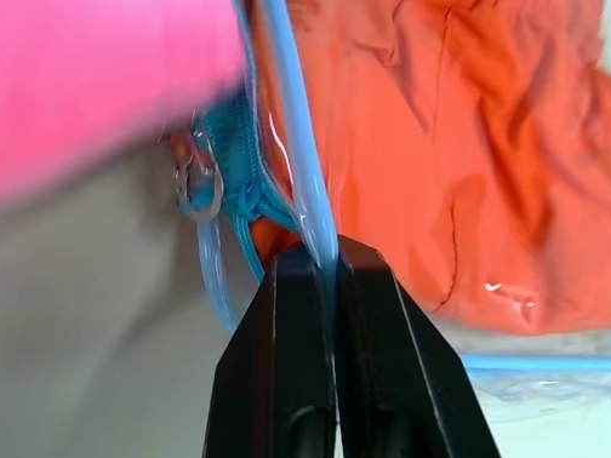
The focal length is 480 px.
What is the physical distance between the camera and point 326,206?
8.8cm

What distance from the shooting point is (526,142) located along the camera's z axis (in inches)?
5.78

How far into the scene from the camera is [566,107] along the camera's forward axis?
15.6 cm

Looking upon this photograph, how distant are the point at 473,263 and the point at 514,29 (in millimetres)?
84

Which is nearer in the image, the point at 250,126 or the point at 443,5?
the point at 250,126

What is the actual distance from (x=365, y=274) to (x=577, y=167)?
0.11 m

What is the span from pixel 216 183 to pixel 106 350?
53 mm

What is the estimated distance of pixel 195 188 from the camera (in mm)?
103

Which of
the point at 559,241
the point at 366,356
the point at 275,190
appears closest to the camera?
the point at 366,356

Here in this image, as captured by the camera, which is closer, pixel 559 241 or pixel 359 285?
pixel 359 285

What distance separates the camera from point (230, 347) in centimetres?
6.8

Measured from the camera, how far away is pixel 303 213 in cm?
8.7

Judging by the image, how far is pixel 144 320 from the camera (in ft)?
0.40

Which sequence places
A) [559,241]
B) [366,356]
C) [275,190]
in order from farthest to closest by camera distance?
[559,241], [275,190], [366,356]

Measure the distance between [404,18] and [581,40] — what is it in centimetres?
7.8

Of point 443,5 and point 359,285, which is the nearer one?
point 359,285

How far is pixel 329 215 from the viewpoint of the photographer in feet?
0.28

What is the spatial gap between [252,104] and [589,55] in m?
0.14

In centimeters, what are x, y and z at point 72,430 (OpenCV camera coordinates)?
(-5.4, 4.7, 11.1)

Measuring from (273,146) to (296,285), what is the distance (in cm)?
3.3

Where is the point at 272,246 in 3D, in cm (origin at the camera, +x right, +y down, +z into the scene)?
(-0.7, 0.4, 9.9)

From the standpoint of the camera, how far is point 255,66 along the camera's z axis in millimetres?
97

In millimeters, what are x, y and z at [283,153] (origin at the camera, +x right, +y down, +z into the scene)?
(-4, -15, 94)
